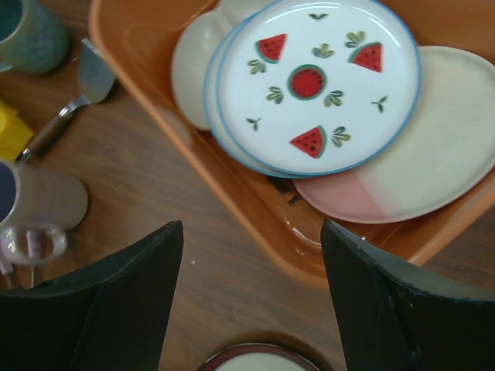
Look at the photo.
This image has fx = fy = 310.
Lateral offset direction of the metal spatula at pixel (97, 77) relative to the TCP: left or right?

Hmm, left.

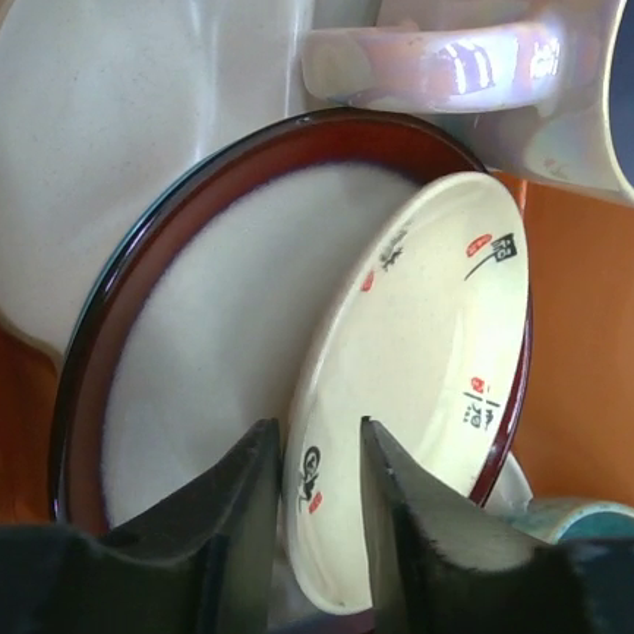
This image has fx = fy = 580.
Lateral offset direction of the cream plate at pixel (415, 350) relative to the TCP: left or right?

Hmm, right.

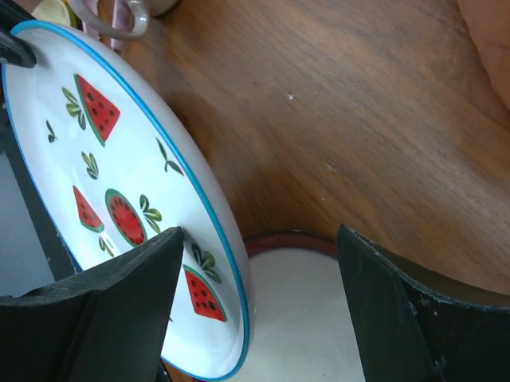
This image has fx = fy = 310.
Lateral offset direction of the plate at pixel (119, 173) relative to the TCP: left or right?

Hmm, left.

